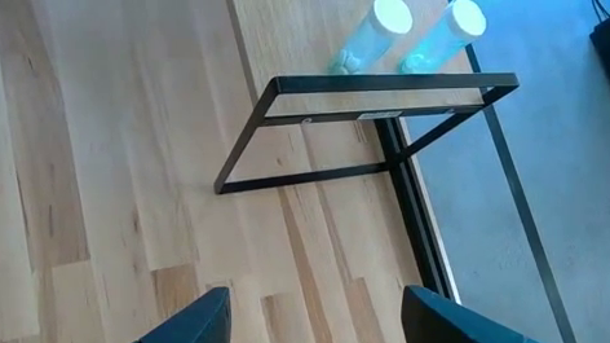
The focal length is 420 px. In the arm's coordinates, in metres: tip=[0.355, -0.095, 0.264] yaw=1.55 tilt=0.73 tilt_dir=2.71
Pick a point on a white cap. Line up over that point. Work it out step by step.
White cap: at (399, 18)
Where the gripper would land: (188, 339)
Offset right in the picture ≈ 0.081 m
Offset up in the picture ≈ 0.173 m
Picture right, in the arm's axes = (cos(yaw), sin(yaw)) = (cos(1.55), sin(1.55)) = (0.021, 1.000)
Picture up, in the arm's axes = (-sin(yaw), cos(yaw)) = (-1.000, 0.021)
Move = offset right * picture right + offset up * picture up = 0.081 * (0.021, 1.000) + 0.173 * (-1.000, 0.021) = (-0.171, 0.085) m
New position = tip + move = (0.355, -0.095) + (-0.171, 0.085) = (0.184, -0.010) m
Distance to move = sqrt((-0.171)^2 + 0.085^2) = 0.191 m
Lined up to begin with (within 0.02 m)? 0.191 >= 0.02, so no
